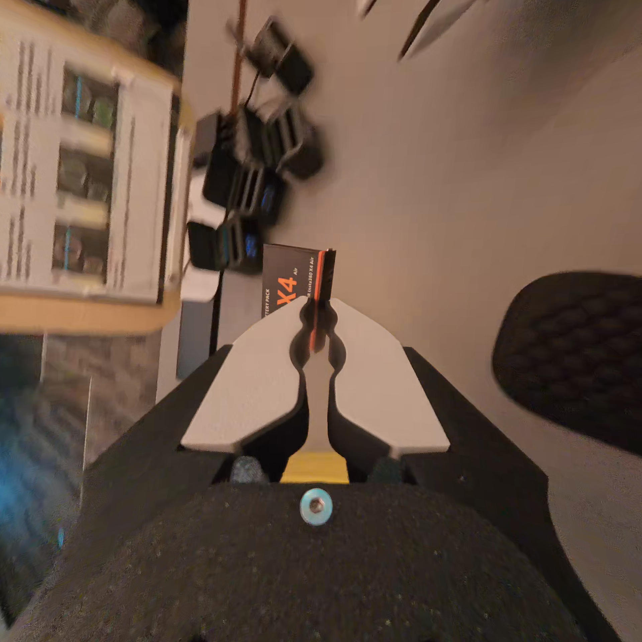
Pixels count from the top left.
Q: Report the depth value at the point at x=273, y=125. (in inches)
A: 14 in.
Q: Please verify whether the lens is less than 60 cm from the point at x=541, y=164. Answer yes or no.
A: Yes.
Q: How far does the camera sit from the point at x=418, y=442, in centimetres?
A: 6 cm.
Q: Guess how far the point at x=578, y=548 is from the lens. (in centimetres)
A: 22 cm.
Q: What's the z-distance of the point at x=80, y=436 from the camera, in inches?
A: 94 in.
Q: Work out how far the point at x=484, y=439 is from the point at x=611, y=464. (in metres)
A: 0.26 m.
